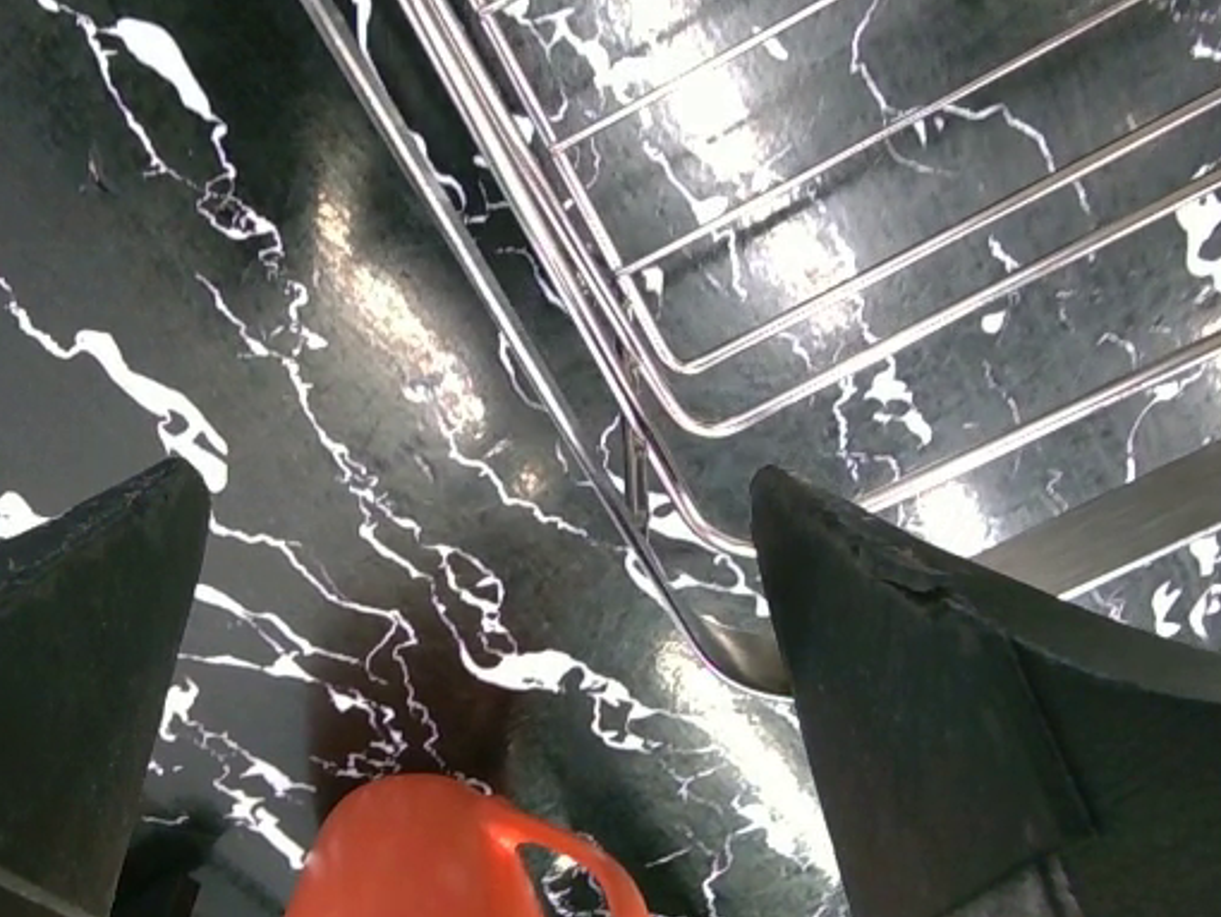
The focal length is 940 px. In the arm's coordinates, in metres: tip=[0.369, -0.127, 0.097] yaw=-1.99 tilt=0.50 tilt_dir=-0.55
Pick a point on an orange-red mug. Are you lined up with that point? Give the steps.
Orange-red mug: at (412, 851)
Where the gripper would land: (462, 316)
Gap right in the picture ≈ -0.015 m
Gap up in the picture ≈ -0.143 m
Picture right, in the arm's axes = (cos(yaw), sin(yaw)) = (cos(-1.99), sin(-1.99)) = (-0.407, -0.913)
Picture up, in the arm's axes = (-sin(yaw), cos(yaw)) = (0.913, -0.407)
Move = gap right * picture right + gap up * picture up = -0.015 * (-0.407, -0.913) + (-0.143) * (0.913, -0.407) = (-0.124, 0.072) m
Target = tip + move = (0.369, -0.127) + (-0.124, 0.072) = (0.245, -0.055) m
Length of the move = sqrt((-0.124)^2 + 0.072^2) = 0.143 m
Lined up (within 0.02 m)? 0.143 >= 0.02, so no
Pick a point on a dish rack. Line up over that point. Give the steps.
Dish rack: at (460, 20)
Where the gripper would land: (462, 316)
Gap right in the picture ≈ 0.000 m
Gap up in the picture ≈ 0.069 m
Picture right, in the arm's axes = (cos(yaw), sin(yaw)) = (cos(-1.99), sin(-1.99)) = (-0.407, -0.913)
Picture up, in the arm's axes = (-sin(yaw), cos(yaw)) = (0.913, -0.407)
Move = gap right * picture right + gap up * picture up = 0.000 * (-0.407, -0.913) + 0.069 * (0.913, -0.407) = (0.063, -0.028) m
Target = tip + move = (0.369, -0.127) + (0.063, -0.028) = (0.432, -0.155) m
Length of the move = sqrt(0.063^2 + (-0.028)^2) = 0.069 m
Already lined up (within 0.02 m)? 0.069 >= 0.02, so no
